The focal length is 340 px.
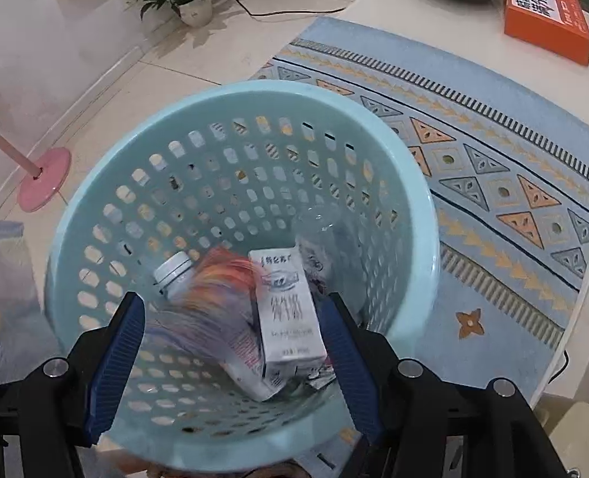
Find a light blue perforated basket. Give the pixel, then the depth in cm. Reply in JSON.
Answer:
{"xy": [236, 94], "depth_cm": 24.7}

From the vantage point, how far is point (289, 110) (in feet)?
0.806

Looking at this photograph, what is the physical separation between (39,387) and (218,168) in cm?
27.5

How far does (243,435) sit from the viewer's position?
156 millimetres

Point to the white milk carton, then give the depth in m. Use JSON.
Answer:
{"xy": [285, 306], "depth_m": 0.300}

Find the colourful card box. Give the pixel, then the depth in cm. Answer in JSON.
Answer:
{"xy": [219, 295], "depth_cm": 28.2}

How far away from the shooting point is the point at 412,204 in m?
0.174

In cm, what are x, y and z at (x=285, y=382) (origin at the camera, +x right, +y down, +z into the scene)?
(-0.4, 13.3, 29.9)

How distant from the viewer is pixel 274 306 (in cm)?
29.8

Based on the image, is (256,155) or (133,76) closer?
(256,155)

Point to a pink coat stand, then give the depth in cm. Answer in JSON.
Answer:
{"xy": [43, 184], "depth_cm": 125.8}

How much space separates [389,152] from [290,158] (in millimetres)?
120

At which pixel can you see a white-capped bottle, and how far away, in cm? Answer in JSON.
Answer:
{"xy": [174, 270], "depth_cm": 31.0}

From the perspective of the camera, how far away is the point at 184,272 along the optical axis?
313 mm

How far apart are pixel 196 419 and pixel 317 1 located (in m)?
1.803

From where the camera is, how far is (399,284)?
181mm

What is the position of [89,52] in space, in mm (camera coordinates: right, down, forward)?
(-1004, -950, 1324)

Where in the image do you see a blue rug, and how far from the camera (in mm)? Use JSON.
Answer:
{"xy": [487, 145], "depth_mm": 462}

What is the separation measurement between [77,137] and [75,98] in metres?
0.248

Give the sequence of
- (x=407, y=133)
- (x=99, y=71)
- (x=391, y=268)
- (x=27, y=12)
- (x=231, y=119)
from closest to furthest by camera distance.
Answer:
1. (x=391, y=268)
2. (x=231, y=119)
3. (x=407, y=133)
4. (x=27, y=12)
5. (x=99, y=71)

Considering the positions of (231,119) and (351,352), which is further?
(231,119)

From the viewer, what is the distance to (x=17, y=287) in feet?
0.540

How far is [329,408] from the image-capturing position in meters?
0.139
